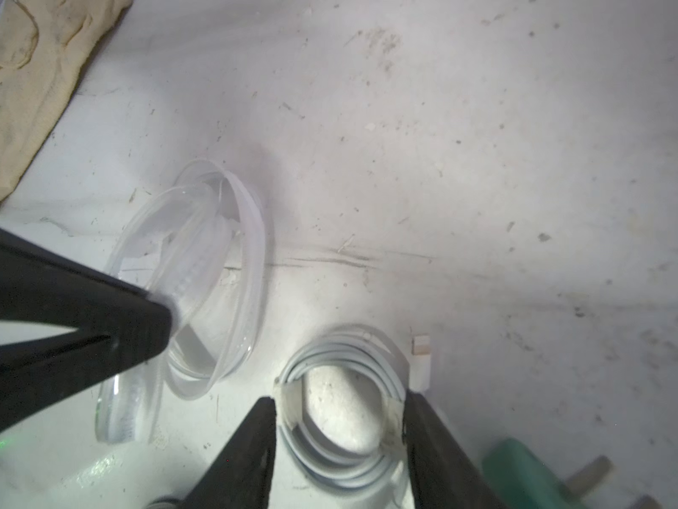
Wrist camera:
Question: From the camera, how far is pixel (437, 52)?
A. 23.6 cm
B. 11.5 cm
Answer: B

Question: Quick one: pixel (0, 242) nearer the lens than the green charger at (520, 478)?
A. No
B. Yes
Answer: B

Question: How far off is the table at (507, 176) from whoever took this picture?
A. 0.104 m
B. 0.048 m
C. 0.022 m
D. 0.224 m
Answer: A

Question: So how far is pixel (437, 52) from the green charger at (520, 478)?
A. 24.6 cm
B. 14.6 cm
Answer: B

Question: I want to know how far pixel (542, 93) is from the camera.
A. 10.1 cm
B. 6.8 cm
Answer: A

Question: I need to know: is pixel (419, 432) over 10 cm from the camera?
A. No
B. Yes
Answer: A

